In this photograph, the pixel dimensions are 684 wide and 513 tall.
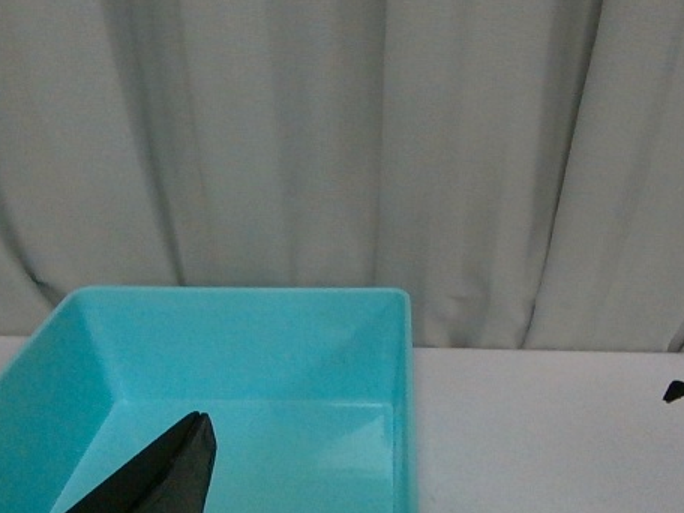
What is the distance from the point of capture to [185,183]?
46.0 centimetres

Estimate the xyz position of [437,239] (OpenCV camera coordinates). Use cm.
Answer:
(7.4, -1.3, 46.0)

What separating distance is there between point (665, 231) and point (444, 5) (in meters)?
0.233

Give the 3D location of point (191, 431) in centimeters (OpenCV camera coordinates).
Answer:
(-2.3, 2.7, 9.2)

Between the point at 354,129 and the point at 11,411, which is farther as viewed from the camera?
the point at 354,129

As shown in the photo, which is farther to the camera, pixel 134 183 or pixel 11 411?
pixel 134 183

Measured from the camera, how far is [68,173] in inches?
17.64

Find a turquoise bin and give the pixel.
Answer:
[234,315]

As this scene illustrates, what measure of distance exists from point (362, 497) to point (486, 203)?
0.226 m

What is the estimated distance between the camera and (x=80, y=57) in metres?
0.400

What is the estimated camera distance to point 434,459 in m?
0.416

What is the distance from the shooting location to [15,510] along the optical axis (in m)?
0.359

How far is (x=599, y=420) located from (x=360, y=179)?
0.261 metres

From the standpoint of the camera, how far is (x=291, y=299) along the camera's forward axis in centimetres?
42.4

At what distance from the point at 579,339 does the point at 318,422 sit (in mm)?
240

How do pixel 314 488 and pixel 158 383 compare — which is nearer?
pixel 314 488

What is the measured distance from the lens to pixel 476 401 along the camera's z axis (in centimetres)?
46.8

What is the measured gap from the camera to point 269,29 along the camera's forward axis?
39.1cm
